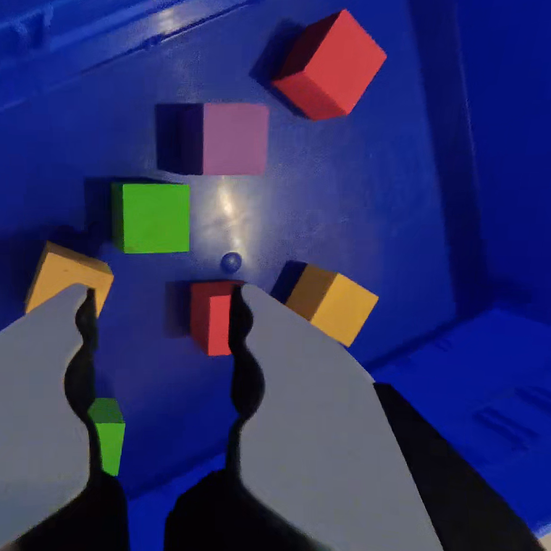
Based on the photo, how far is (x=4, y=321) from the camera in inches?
7.16

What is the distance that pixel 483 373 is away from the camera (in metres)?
0.261

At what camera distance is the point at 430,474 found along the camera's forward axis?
80 millimetres

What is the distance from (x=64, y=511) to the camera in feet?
0.201

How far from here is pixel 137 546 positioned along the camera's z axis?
20.1 cm

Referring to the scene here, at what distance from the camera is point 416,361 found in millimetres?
277

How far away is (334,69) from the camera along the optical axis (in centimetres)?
20.0

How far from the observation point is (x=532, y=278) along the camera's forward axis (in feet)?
0.911

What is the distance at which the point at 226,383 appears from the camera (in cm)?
23.6
